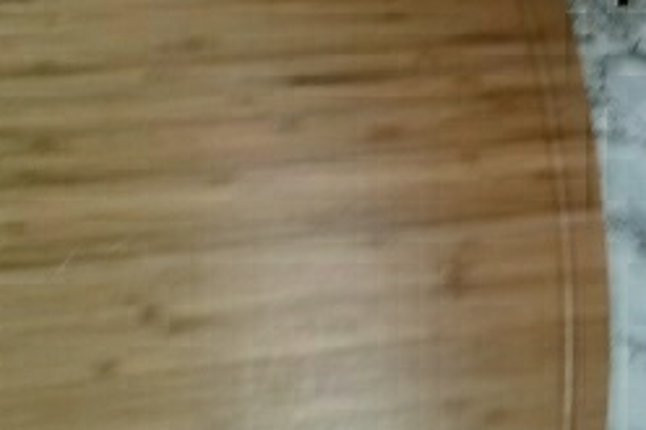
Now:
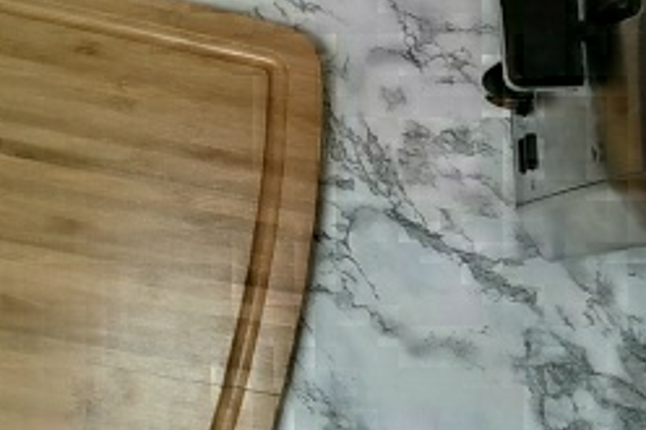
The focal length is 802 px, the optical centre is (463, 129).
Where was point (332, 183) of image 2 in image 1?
[578, 41]
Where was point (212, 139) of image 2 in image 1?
[476, 26]
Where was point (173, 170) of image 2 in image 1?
[454, 61]
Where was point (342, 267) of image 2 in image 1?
[610, 108]
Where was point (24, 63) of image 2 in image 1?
[300, 5]
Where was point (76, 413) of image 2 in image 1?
[445, 285]
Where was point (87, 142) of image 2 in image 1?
[376, 57]
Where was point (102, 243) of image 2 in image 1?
[419, 138]
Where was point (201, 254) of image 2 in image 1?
[502, 124]
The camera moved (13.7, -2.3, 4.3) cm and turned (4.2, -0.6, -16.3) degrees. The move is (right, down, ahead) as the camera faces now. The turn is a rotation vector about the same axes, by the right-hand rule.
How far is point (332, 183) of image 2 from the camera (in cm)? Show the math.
Match in image 1: (578, 41)
Lens distortion: small
Corrected for the turn = (578, 41) rotated by (-4.2, 0.6, 16.3) degrees = (598, 136)
Shift in x = 598 - 332 = 266 px
Pixels from centre = 598 - 463 = 135 px
Depth = (focal length × move right - pixels from centre × move ahead) / shift = (802 × 13.7 - 135 × 4.3) / 266 = (10987.4 - 580.5) / 266 = 10406.9 / 266 = 39.1 cm
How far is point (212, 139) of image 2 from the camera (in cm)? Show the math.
Match in image 1: (476, 26)
Lens distortion: small
Corrected for the turn = (476, 26) rotated by (-4.2, 0.6, 16.3) degrees = (504, 93)
Shift in x = 504 - 212 = 292 px
Pixels from centre = 504 - 463 = 41 px
Depth = (focal length × move right - pixels from centre × move ahead) / shift = (802 × 13.7 - 41 × 4.3) / 292 = (10987.4 - 176.3) / 292 = 10811.1 / 292 = 37.0 cm
